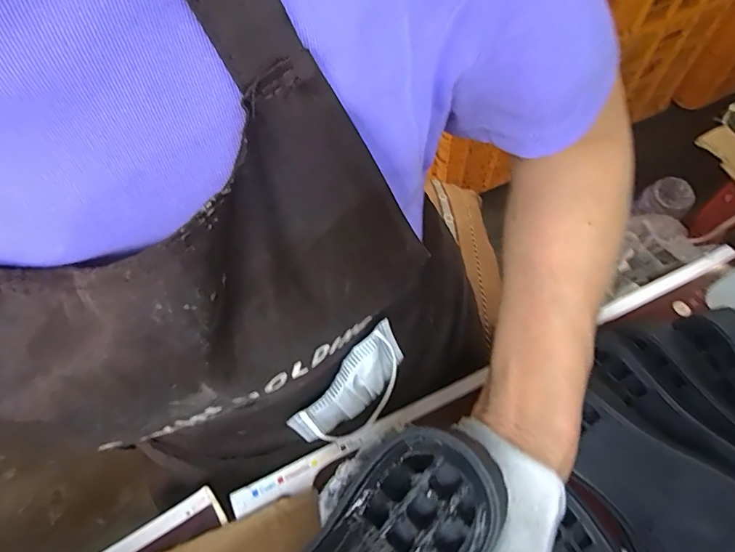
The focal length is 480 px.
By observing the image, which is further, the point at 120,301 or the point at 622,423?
the point at 622,423

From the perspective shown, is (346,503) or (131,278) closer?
(131,278)

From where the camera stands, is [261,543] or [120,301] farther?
[261,543]

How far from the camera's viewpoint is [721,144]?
37.31 inches

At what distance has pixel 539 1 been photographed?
19.8 centimetres

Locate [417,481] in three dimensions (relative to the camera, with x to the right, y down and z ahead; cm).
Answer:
(2.1, 8.8, 20.3)

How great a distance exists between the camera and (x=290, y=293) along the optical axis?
0.625 ft

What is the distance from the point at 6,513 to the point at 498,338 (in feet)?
4.372

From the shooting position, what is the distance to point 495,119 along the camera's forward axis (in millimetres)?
255

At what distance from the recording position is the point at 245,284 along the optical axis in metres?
0.175

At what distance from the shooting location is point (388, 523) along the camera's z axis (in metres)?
0.204

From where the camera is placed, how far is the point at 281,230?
0.177 metres

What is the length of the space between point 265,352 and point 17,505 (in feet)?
4.280

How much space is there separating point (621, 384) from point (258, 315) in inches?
10.57

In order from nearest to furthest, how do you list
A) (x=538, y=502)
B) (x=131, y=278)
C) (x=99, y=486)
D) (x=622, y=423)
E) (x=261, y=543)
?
(x=131, y=278) < (x=538, y=502) < (x=622, y=423) < (x=261, y=543) < (x=99, y=486)

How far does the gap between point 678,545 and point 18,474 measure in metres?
1.388

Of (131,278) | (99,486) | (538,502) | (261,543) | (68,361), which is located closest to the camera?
(131,278)

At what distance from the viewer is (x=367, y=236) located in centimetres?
20.6

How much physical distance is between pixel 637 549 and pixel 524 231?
0.214 metres

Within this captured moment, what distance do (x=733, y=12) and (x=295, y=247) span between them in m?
1.712

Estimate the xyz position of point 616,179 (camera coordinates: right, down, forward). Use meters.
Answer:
(0.147, -0.057, 0.282)

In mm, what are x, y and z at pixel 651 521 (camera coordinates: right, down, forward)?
(175, 151, 295)

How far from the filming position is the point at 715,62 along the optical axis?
57.39 inches
